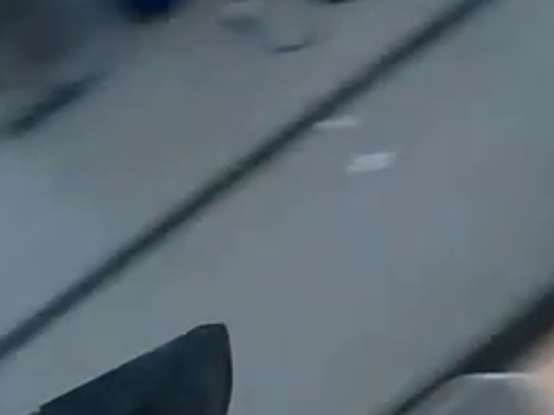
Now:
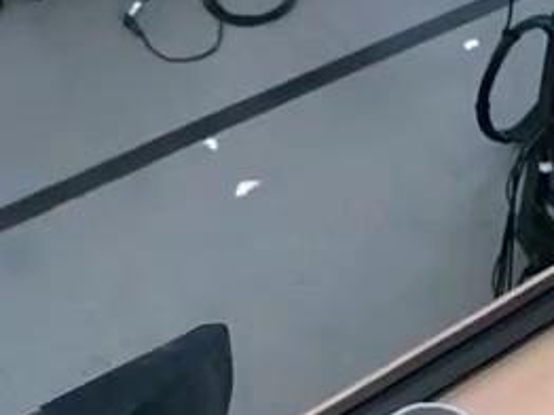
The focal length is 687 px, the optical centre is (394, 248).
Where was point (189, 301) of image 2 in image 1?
[334, 279]
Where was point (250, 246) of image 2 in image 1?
[382, 218]
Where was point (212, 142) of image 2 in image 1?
[333, 124]
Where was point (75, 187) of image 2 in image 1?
[217, 189]
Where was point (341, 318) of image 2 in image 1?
[480, 275]
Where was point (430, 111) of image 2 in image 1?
[541, 47]
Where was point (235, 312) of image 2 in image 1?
[378, 283]
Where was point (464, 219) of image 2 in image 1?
out of view
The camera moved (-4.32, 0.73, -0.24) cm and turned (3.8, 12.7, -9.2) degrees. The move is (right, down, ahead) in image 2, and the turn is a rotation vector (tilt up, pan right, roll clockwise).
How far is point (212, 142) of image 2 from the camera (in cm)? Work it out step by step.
Same point in image 1: (333, 124)
Lens distortion: small
Corrected for the turn = (333, 124) rotated by (-3.8, -12.7, 9.2) degrees = (194, 145)
Parallax in x = 194 - 212 = -18 px
Pixels from centre = 194 - 394 = -200 px
Depth = (focal length × move right - pixels from centre × move ahead) / parallax = (687 × (-4.32) - (-200) × (-0.24)) / (-18) = (-2967.84 - 48) / (-18) = -3015.84 / (-18) = 167.5 cm
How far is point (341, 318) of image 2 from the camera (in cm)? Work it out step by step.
Same point in image 1: (480, 275)
Lens distortion: small
Corrected for the turn = (480, 275) rotated by (-3.8, -12.7, 9.2) degrees = (319, 322)
Parallax in x = 319 - 341 = -22 px
Pixels from centre = 319 - 394 = -75 px
Depth = (focal length × move right - pixels from centre × move ahead) / parallax = (687 × (-4.32) - (-75) × (-0.24)) / (-22) = (-2967.84 - 18) / (-22) = -2985.84 / (-22) = 135.7 cm
